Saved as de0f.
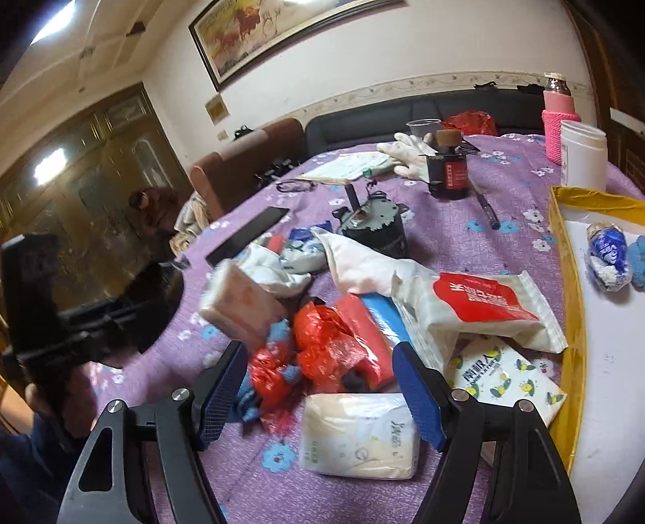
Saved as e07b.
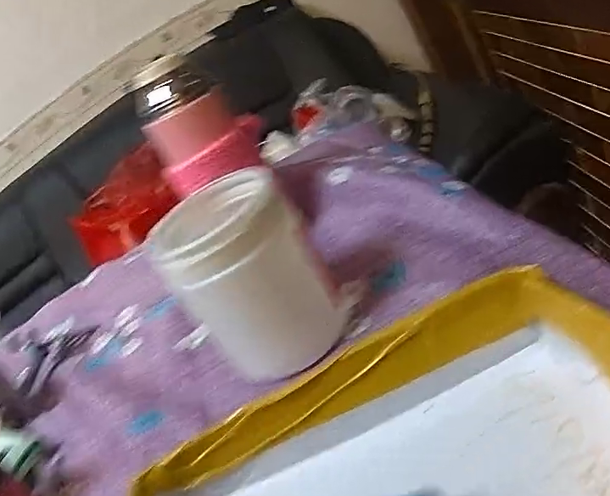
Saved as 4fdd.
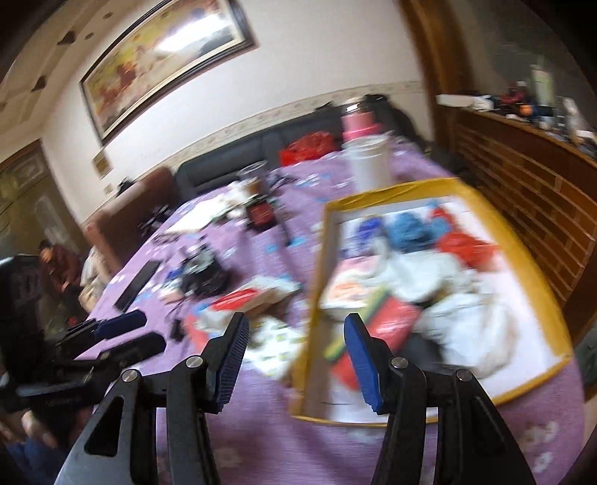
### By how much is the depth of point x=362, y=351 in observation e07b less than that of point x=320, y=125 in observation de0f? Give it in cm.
131.1 cm.

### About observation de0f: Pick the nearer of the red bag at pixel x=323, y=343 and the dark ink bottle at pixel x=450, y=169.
The red bag.

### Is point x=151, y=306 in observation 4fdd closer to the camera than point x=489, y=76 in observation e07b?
Yes.

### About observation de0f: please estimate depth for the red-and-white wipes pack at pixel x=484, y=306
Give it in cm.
~10.9 cm.

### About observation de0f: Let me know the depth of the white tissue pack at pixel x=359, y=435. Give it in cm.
~10.9 cm.

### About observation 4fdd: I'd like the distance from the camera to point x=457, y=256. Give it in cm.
~18.7 cm.

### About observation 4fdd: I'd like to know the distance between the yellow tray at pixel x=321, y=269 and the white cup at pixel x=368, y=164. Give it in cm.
~23.4 cm.

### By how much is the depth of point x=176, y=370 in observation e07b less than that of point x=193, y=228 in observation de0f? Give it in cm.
120.8 cm.

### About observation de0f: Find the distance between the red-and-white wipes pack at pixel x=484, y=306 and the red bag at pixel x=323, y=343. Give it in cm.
~9.7 cm.

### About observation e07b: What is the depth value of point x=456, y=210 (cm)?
~34.3 cm.

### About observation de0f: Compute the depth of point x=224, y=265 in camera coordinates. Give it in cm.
~18.1 cm.

